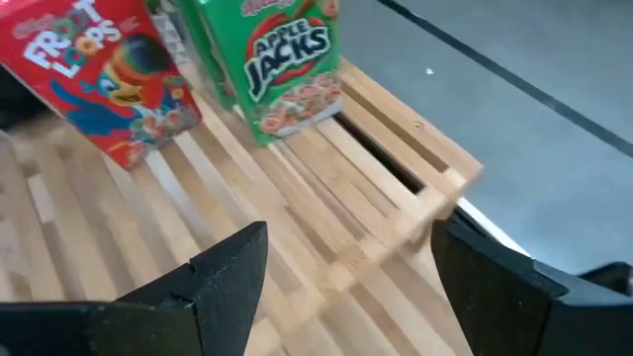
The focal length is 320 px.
How much farther than the spot at [482, 242] is the spot at [516, 196] from the camera? A rough figure will do. Tell me briefly.
Roughly 124 cm farther from the camera.
Next, the distance between the spot at [313, 25] and the spot at [545, 201]. A rough figure will do. Tell me briefly.
About 146 cm apart.
In terms of distance to the camera, which is greater: the spot at [584, 268] or the spot at [77, 290]? Tell me briefly.
The spot at [584, 268] is the more distant one.
When you look at this photo, can you tell me which of the two, the spot at [491, 132] or the spot at [313, 25], is positioned farther away from the camera that took it? Tell me briefly.
The spot at [491, 132] is farther.
